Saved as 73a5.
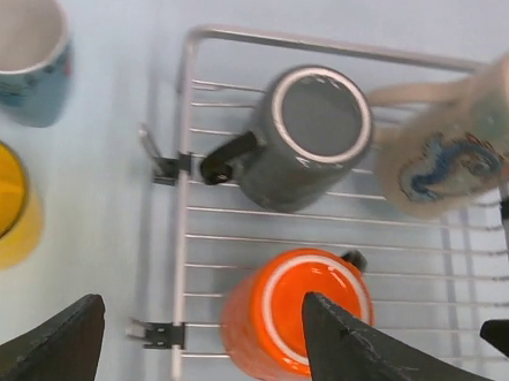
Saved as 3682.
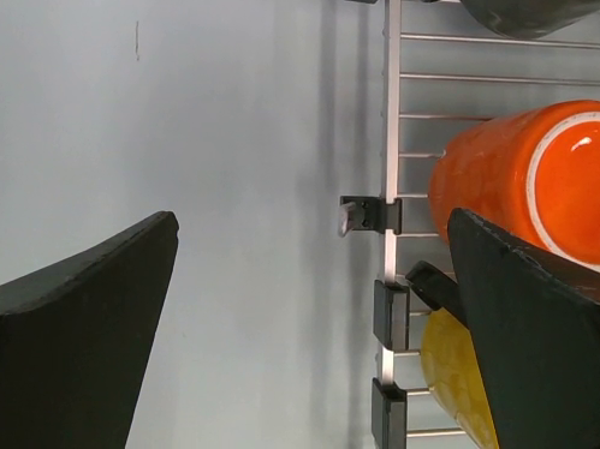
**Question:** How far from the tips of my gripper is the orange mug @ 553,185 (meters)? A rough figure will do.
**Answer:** It's 0.12 m.

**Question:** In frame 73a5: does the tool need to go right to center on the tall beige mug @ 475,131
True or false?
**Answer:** true

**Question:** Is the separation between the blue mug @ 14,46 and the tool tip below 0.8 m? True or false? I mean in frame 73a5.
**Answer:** true

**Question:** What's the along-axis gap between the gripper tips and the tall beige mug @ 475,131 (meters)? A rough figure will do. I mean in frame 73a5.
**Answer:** Approx. 0.17 m.

